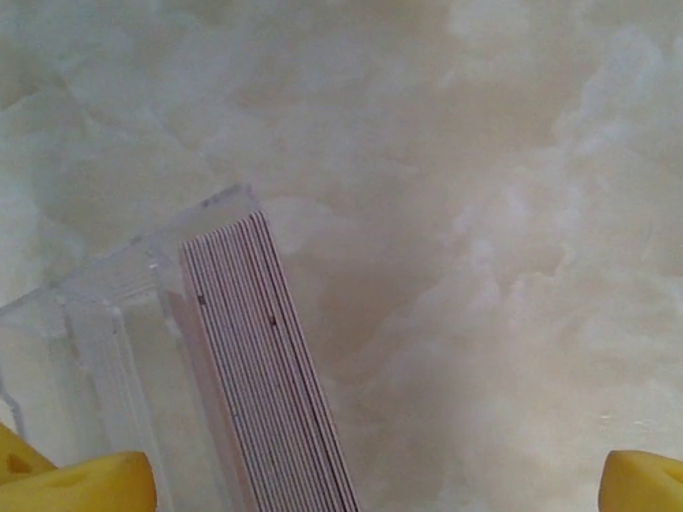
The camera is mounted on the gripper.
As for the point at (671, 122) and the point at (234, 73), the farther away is the point at (234, 73).
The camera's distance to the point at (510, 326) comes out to 6.7 inches.
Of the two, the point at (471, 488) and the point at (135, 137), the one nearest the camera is the point at (471, 488).
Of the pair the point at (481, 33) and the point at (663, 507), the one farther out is the point at (481, 33).
